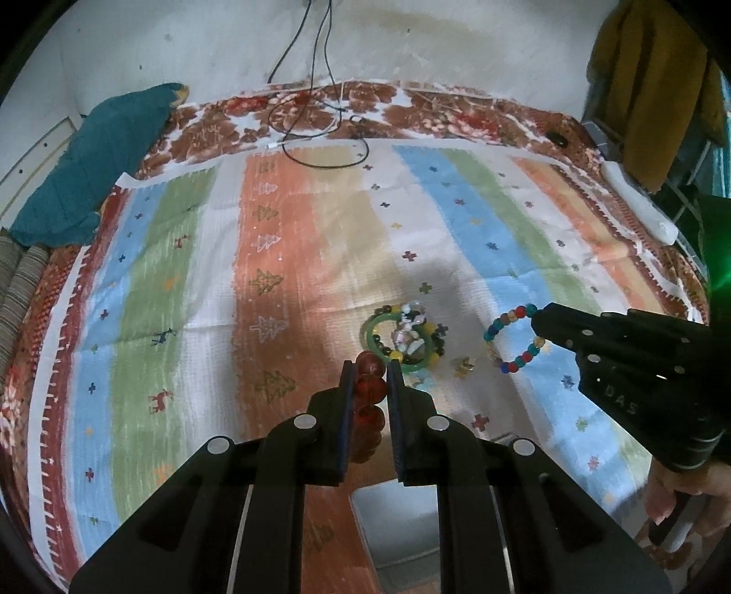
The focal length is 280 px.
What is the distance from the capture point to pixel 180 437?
209 mm

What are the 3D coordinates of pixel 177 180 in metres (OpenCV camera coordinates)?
(-0.407, -0.257, 0.451)

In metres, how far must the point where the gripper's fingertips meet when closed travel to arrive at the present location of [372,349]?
0.17

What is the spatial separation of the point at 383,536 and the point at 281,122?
31.68 inches

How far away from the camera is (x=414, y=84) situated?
0.72 m

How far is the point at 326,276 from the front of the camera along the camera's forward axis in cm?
34.5

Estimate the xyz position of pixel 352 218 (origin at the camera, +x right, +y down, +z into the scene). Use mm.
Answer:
(-28, -126, 410)

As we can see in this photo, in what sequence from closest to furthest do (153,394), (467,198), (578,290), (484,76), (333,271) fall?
(153,394) → (333,271) → (578,290) → (467,198) → (484,76)

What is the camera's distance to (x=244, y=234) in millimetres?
369

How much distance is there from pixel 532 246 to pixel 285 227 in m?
0.41

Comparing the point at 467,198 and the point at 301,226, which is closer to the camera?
the point at 301,226

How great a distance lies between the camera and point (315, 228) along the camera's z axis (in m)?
0.39

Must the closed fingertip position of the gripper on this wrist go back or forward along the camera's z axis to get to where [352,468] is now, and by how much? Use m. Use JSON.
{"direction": "forward", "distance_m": 0.092}

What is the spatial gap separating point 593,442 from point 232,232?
1.874 ft

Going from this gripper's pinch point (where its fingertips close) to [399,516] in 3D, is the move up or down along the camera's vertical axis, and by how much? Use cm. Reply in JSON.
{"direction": "down", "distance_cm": 15.7}

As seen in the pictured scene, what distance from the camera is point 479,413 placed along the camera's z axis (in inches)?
10.34

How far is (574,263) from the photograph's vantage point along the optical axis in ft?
1.37

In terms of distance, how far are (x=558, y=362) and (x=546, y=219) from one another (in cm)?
33.4

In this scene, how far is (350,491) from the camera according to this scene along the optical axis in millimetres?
208

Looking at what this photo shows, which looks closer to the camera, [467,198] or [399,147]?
[467,198]

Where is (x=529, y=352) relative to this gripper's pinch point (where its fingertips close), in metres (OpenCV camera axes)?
(0.119, 0.003, 0.052)

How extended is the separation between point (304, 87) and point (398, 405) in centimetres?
92.9

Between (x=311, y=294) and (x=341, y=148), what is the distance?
380 millimetres

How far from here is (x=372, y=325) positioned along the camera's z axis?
0.31 meters

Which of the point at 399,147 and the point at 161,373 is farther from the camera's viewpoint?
the point at 399,147

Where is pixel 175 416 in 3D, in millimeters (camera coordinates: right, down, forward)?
(-201, 118, 221)

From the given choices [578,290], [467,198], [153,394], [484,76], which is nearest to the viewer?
[153,394]
